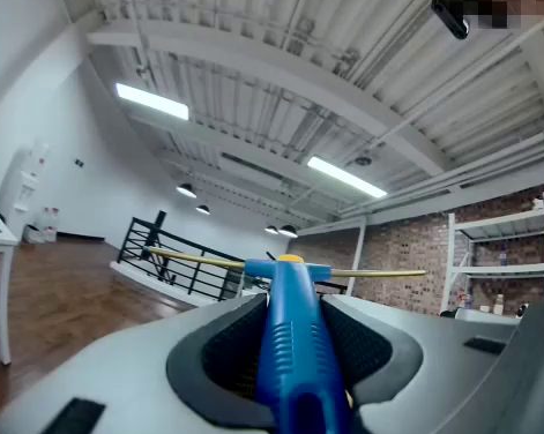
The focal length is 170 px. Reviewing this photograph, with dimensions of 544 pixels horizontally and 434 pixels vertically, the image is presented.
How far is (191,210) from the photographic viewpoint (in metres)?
5.050

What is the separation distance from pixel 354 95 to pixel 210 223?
4790mm

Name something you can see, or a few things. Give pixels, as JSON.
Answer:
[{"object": "squeegee", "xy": [292, 351]}]

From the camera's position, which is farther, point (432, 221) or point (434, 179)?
point (432, 221)

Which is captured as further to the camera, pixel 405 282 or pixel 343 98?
pixel 405 282

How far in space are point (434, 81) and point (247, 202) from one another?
496.3 cm

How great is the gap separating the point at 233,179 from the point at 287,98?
2.719 m

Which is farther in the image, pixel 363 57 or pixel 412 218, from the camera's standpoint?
pixel 412 218

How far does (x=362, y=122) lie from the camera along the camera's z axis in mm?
1513

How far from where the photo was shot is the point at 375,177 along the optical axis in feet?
9.004

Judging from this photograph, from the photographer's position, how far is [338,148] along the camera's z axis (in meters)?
2.437

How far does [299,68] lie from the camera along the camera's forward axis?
4.254 feet

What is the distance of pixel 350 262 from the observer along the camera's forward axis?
140.82 inches

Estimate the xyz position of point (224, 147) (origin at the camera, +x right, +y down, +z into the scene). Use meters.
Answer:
(-0.848, -1.206, 2.904)

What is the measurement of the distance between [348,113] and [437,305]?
2697 mm

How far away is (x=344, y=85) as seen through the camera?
1.378 metres

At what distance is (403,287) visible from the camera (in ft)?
7.237

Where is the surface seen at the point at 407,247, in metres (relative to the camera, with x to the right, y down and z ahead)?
(2.245, 0.552, 2.392)
